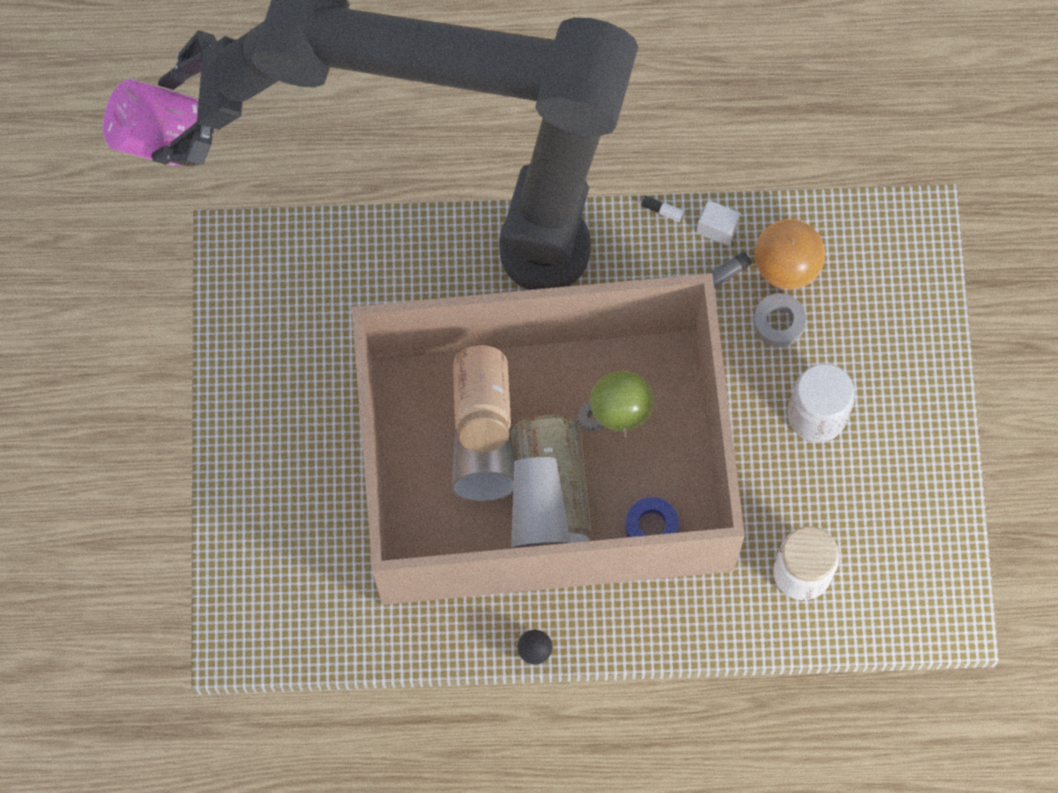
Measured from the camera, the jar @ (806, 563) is 9.3 feet away.
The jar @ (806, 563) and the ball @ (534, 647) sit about 1.0 feet from each other.
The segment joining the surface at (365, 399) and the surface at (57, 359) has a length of 4.1 feet.
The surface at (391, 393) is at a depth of 9.8 feet.
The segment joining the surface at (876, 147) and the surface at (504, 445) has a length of 4.4 feet.
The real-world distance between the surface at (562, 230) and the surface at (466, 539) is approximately 1.2 feet.
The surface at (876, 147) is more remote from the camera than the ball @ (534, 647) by 3.8 feet.
